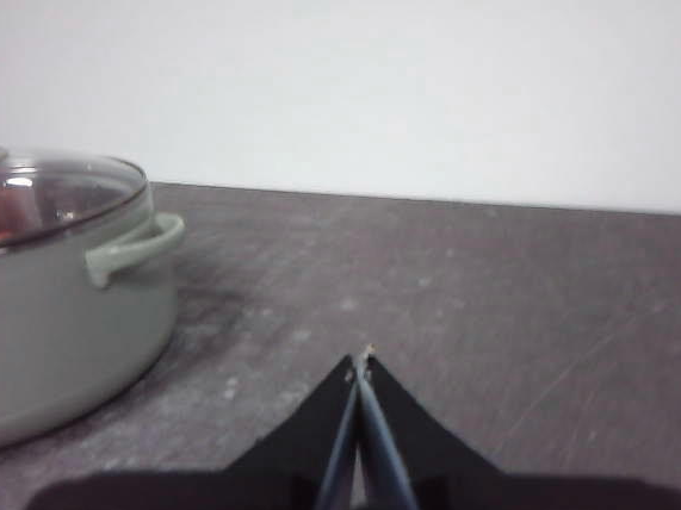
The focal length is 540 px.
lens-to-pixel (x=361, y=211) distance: 74.0 cm
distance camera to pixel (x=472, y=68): 70.7 cm
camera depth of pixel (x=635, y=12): 63.0 cm
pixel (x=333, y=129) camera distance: 79.6 cm
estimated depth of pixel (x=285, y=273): 56.6 cm
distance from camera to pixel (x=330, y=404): 10.1 cm
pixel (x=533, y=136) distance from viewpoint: 71.8 cm
